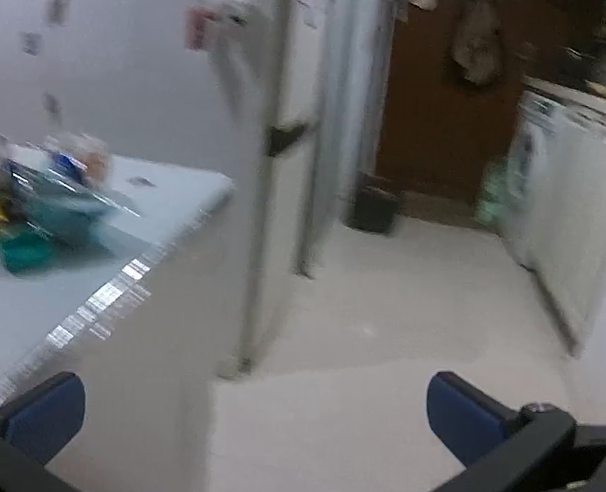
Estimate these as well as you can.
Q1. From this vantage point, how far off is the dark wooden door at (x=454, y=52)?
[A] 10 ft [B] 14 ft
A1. [A] 10 ft

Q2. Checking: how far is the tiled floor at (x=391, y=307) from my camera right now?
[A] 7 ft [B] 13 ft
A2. [A] 7 ft

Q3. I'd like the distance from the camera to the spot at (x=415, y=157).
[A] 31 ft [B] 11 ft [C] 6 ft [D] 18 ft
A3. [B] 11 ft

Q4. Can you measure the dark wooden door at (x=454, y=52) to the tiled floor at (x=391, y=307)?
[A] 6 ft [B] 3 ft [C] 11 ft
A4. [A] 6 ft

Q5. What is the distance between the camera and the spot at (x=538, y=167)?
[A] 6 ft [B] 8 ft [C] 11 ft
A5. [B] 8 ft

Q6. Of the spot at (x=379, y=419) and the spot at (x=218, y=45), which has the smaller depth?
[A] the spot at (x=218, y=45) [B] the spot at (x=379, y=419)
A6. [A] the spot at (x=218, y=45)

